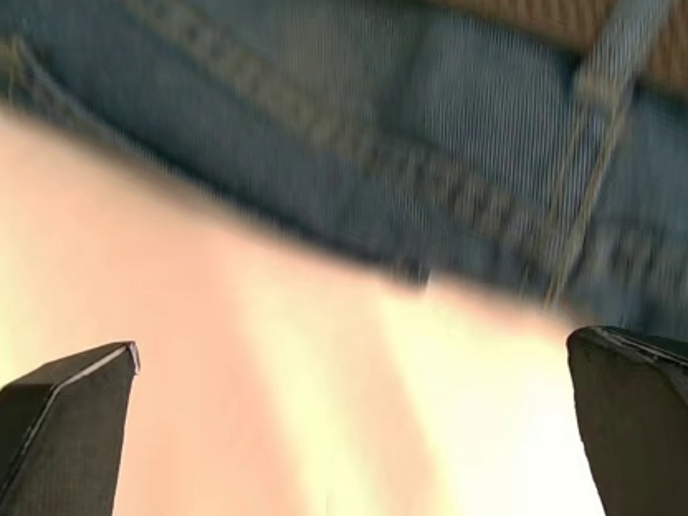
Does the surface at (128, 71) lie beyond 50cm of the camera?
a) No b) Yes
Answer:
a
What's the camera depth reading for the surface at (422, 81)?
a) 9.8cm b) 17.4cm
Answer:
b
How much distance separates the camera from the surface at (361, 493)?
a) 17.8cm b) 4.3cm c) 6.9cm d) 11.1cm
Answer:
a
What's the distance to the surface at (105, 470) from the camera position?
a) 8.6cm b) 16.4cm
Answer:
a
In this image, is the surface at (630, 217) over 8cm away from the camera?
a) No b) Yes
Answer:
b
What's the camera's distance to the surface at (139, 2)?
a) 12.1cm b) 31.2cm c) 19.4cm d) 7.5cm
Answer:
c
Tell me the distance between the surface at (422, 81) and the surface at (128, 71).
a) 2.5cm b) 8.8cm c) 4.7cm
Answer:
b
